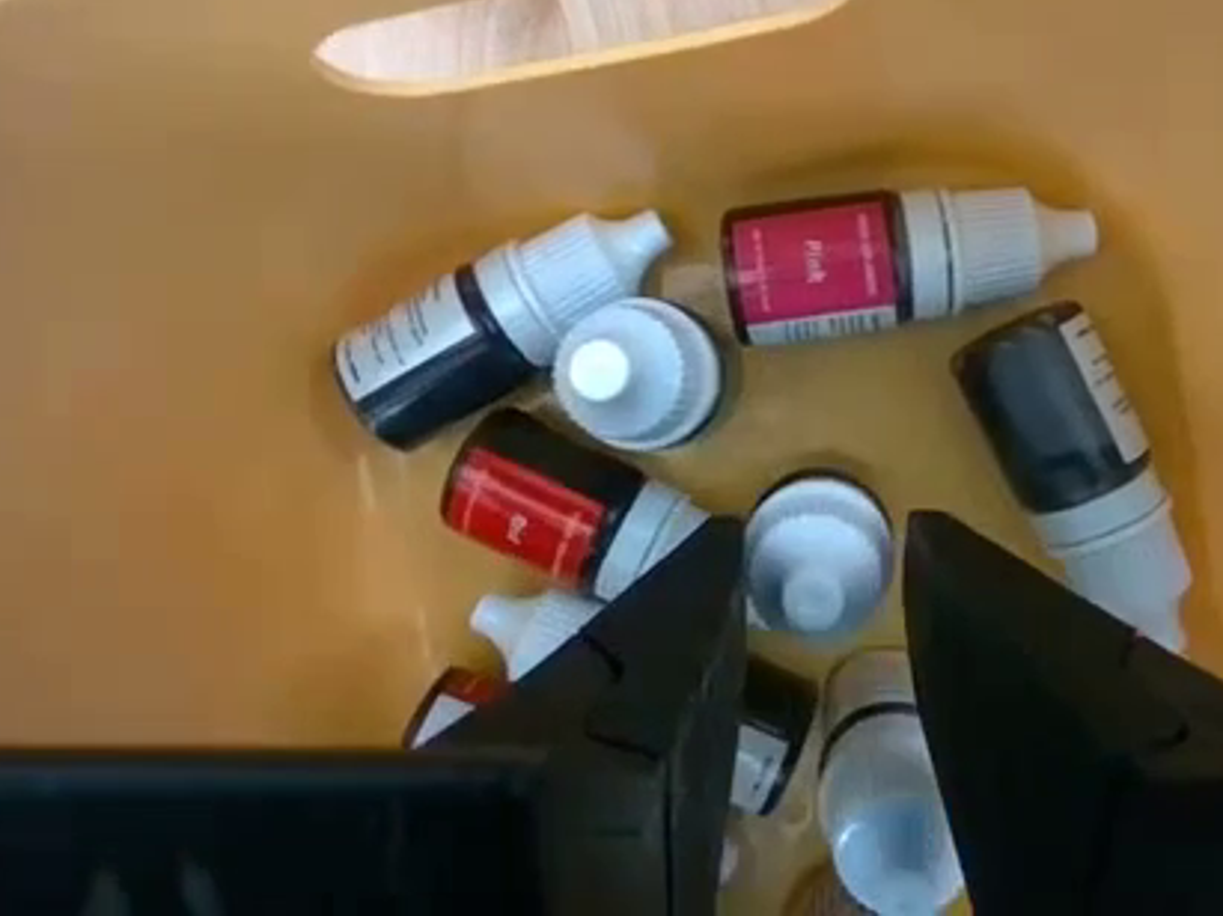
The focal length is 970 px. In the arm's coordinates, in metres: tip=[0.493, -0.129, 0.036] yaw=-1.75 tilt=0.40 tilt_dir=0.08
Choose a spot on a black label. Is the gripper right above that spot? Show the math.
Black label: pixel (480, 331)
Going straight down, the gripper lands at: (835, 558)
Error right in the picture ≈ -0.048 m
Error up in the picture ≈ 0.028 m
Picture right, in the arm's axes = (cos(yaw), sin(yaw)) = (cos(-1.75), sin(-1.75)) = (-0.178, -0.984)
Picture up, in the arm's axes = (-sin(yaw), cos(yaw)) = (0.984, -0.178)
Move = error right * picture right + error up * picture up = -0.048 * (-0.178, -0.984) + 0.028 * (0.984, -0.178) = (0.036, 0.042) m
New position = tip + move = (0.493, -0.129) + (0.036, 0.042) = (0.529, -0.087) m
Distance to move = sqrt(0.036^2 + 0.042^2) = 0.055 m
Lined up (within 0.02 m)? 0.055 >= 0.02, so no
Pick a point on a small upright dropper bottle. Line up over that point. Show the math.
Small upright dropper bottle: pixel (813, 554)
Going straight down, the gripper lands at: (835, 558)
Error right in the picture ≈ -0.002 m
Error up in the picture ≈ 0.001 m
Picture right, in the arm's axes = (cos(yaw), sin(yaw)) = (cos(-1.75), sin(-1.75)) = (-0.178, -0.984)
Picture up, in the arm's axes = (-sin(yaw), cos(yaw)) = (0.984, -0.178)
Move = error right * picture right + error up * picture up = -0.002 * (-0.178, -0.984) + 0.001 * (0.984, -0.178) = (0.001, 0.002) m
New position = tip + move = (0.493, -0.129) + (0.001, 0.002) = (0.494, -0.127) m
Distance to move = sqrt(0.001^2 + 0.002^2) = 0.002 m
Lined up before the move (within 0.02 m)? 0.002 < 0.02, so yes
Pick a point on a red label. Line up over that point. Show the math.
Red label: pixel (554, 501)
Going straight down, the gripper lands at: (835, 558)
Error right in the picture ≈ -0.038 m
Error up in the picture ≈ 0.005 m
Picture right, in the arm's axes = (cos(yaw), sin(yaw)) = (cos(-1.75), sin(-1.75)) = (-0.178, -0.984)
Picture up, in the arm's axes = (-sin(yaw), cos(yaw)) = (0.984, -0.178)
Move = error right * picture right + error up * picture up = -0.038 * (-0.178, -0.984) + 0.005 * (0.984, -0.178) = (0.012, 0.037) m
New position = tip + move = (0.493, -0.129) + (0.012, 0.037) = (0.505, -0.092) m
Distance to move = sqrt(0.012^2 + 0.037^2) = 0.039 m
Lined up before the move (within 0.02 m)? 0.039 >= 0.02, so no
